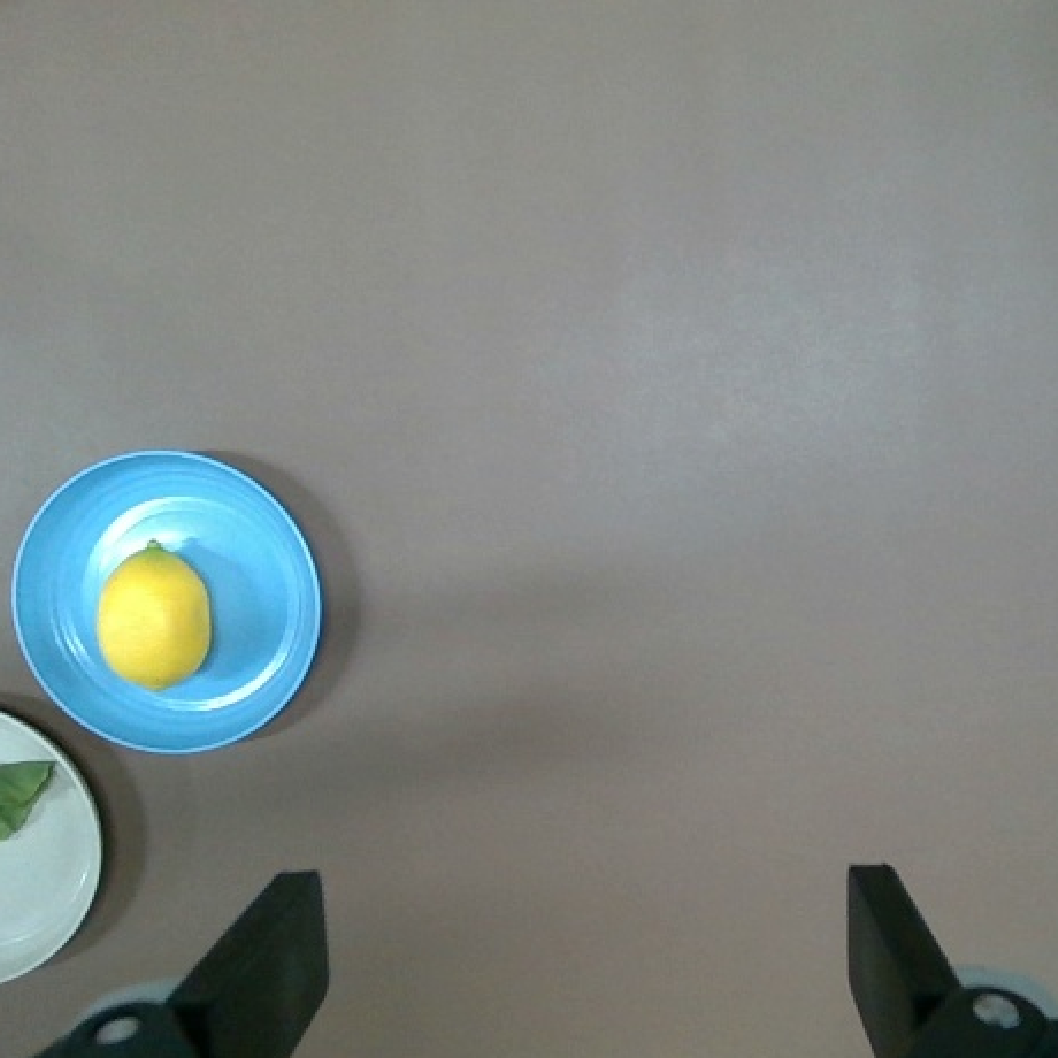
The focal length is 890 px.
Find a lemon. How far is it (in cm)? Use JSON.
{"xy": [152, 622], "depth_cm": 53.7}
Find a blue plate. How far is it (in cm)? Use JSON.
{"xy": [185, 500], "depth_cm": 58.4}
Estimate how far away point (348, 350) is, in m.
0.583
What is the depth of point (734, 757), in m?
0.612
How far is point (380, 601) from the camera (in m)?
0.599
